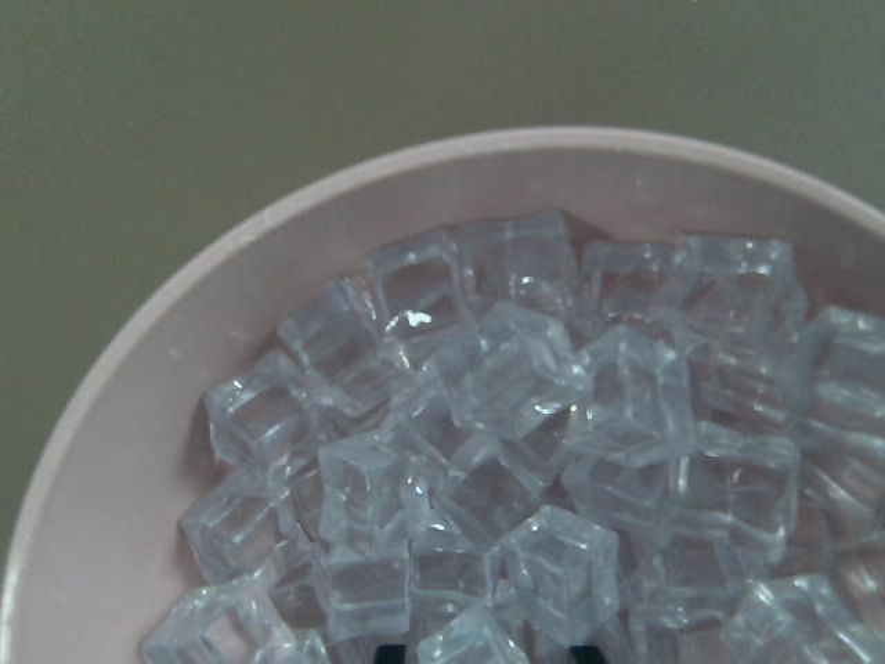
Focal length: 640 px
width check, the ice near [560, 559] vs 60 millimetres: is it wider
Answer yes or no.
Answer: no
